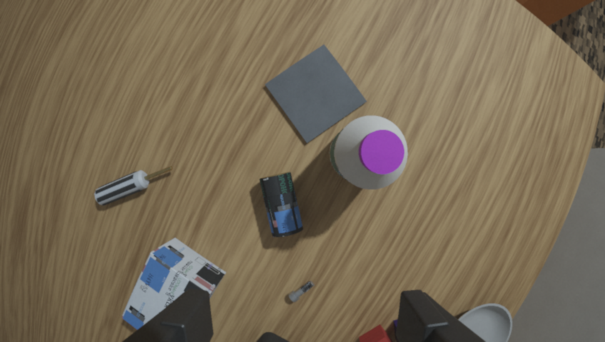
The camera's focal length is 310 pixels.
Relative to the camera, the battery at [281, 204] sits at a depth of 0.303 m.
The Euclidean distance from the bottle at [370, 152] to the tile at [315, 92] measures 0.142 m.
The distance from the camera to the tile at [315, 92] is 0.324 m.
